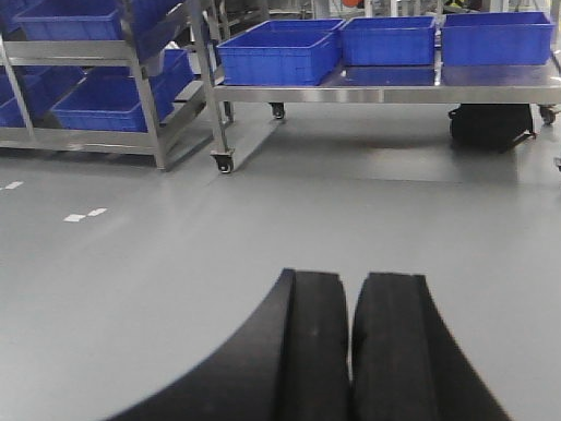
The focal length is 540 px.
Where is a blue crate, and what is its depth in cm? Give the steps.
Location: (476, 39)
Endpoints: (442, 38), (550, 38)
Apparent size = 550 - 442 = 108 px
Real size: about 42.2 cm
Distance = focal length * real size / apparent size = 540 * 42.2 / 108 = 211.0 cm
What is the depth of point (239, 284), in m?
1.63
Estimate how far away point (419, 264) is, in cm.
167.1
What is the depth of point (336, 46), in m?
2.42
